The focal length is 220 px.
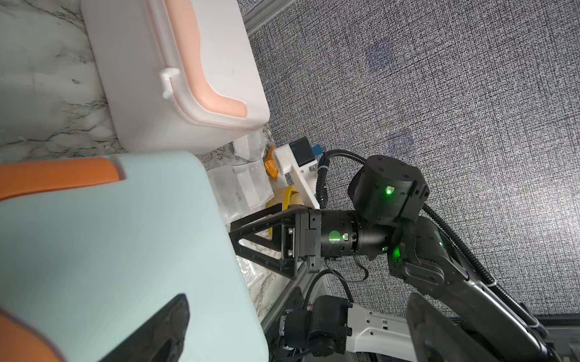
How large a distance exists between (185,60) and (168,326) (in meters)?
0.22

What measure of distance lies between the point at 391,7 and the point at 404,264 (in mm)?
625

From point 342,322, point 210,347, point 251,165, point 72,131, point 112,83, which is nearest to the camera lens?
point 210,347

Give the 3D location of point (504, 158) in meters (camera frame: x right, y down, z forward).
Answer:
(0.516, -0.051, 0.513)

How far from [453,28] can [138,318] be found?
2.467 feet

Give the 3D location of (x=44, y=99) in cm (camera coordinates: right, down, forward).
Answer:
(-25.7, -8.1, 23.1)

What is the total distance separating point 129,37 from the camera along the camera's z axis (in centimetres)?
24.0

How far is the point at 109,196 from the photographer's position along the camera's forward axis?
0.14 m

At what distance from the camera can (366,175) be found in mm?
226

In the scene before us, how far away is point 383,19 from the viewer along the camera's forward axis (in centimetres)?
57.2

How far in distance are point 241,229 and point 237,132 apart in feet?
0.50

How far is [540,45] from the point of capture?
46.0 cm

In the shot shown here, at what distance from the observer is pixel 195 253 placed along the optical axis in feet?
0.59

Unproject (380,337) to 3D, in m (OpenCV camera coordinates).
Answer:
(0.154, 0.251, 0.370)

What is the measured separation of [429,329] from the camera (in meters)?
0.08

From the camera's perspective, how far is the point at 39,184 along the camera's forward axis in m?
0.12

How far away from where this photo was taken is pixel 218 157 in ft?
1.42

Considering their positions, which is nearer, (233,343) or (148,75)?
(233,343)

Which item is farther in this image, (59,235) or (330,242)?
(330,242)

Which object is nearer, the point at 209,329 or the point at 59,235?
the point at 59,235

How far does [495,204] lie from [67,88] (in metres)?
0.83

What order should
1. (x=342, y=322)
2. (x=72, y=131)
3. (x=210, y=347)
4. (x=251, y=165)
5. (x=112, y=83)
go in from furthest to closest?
(x=251, y=165) > (x=342, y=322) > (x=112, y=83) > (x=72, y=131) > (x=210, y=347)

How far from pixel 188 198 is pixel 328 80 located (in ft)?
1.94
